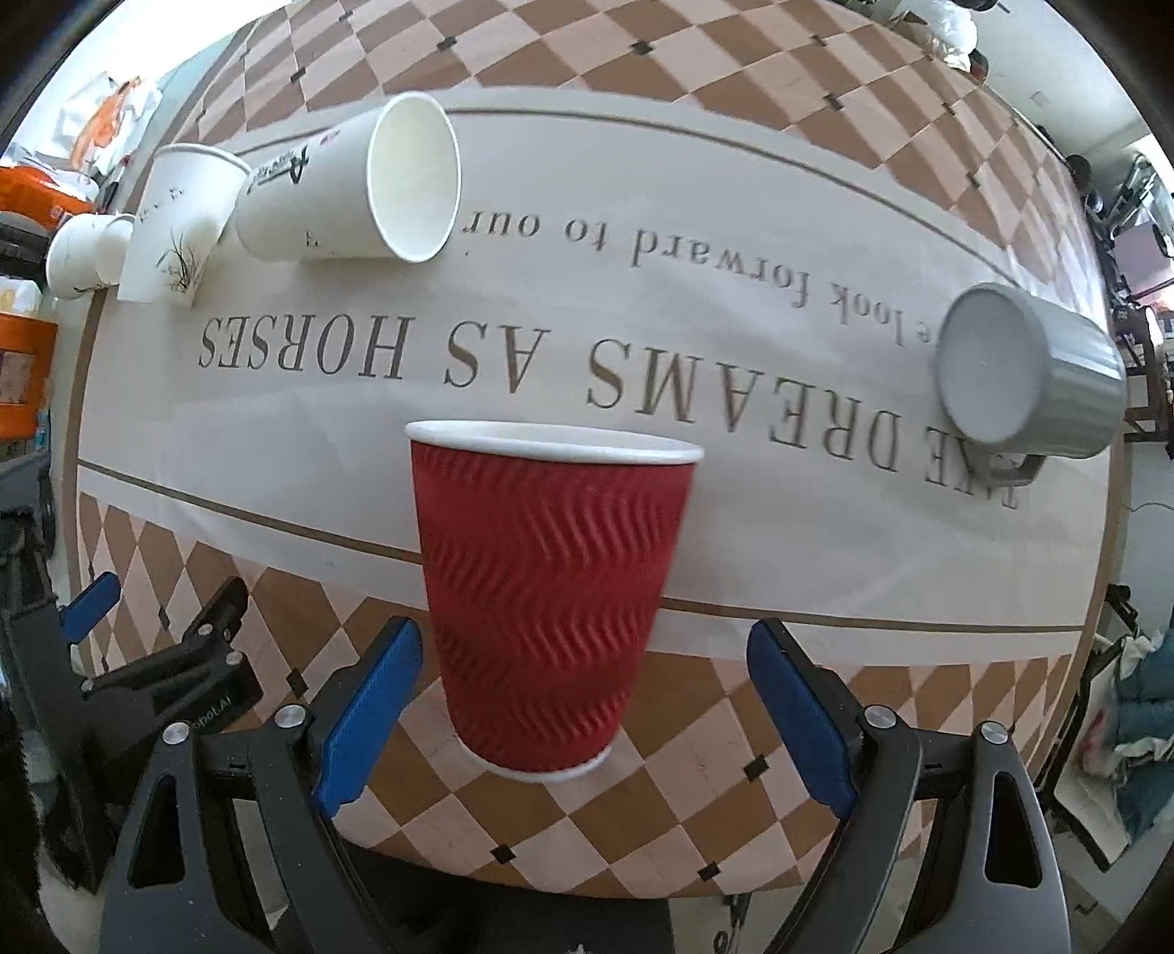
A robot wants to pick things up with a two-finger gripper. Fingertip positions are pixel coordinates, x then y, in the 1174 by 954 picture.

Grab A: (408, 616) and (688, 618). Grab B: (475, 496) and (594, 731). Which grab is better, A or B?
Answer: A

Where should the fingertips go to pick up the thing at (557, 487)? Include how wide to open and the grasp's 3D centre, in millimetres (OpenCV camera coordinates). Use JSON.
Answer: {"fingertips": [[405, 606], [683, 635]], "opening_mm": 89, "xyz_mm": [-13, 39, 136]}

